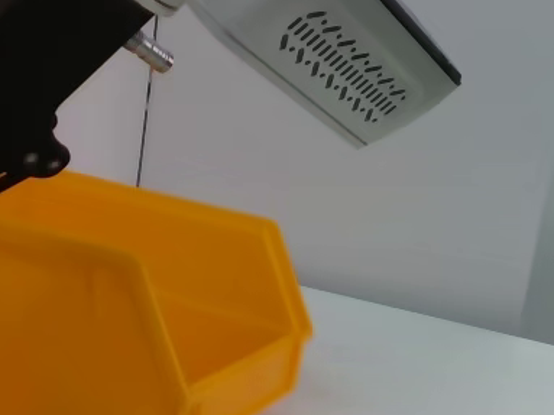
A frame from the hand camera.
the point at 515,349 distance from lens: 73.5 centimeters
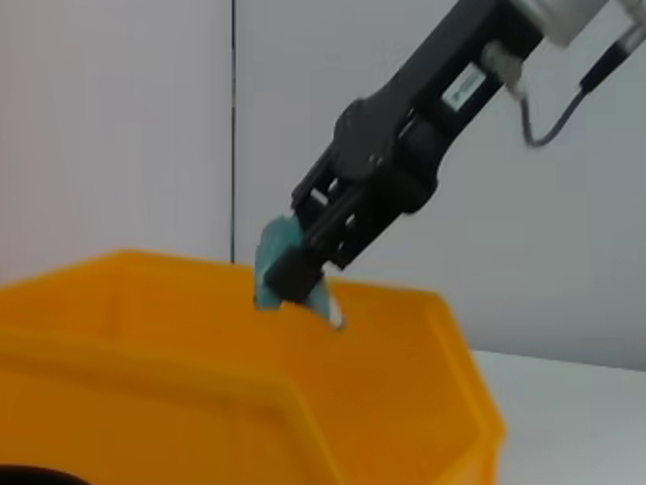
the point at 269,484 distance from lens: 43.1 centimeters
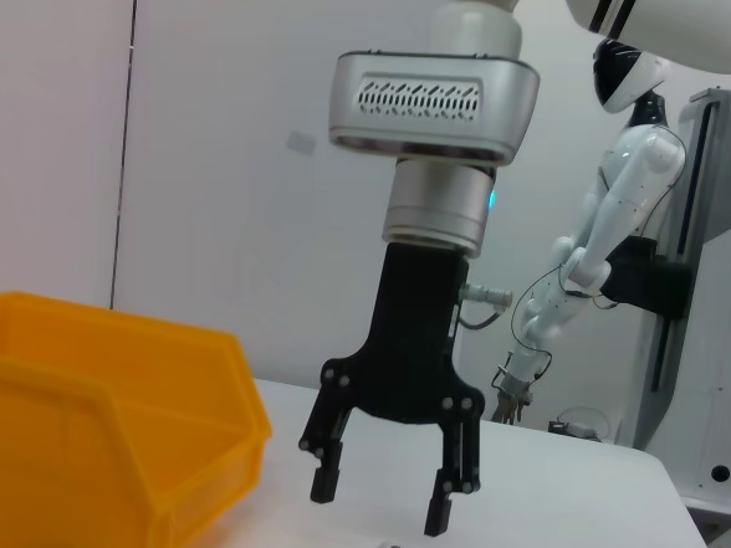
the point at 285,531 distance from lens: 49.6 centimeters
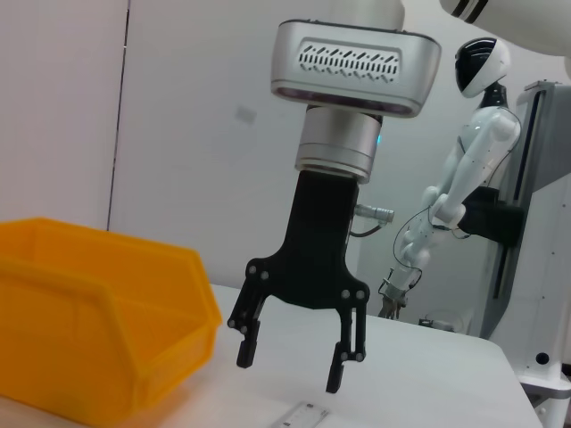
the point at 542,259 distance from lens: 185.8 centimeters
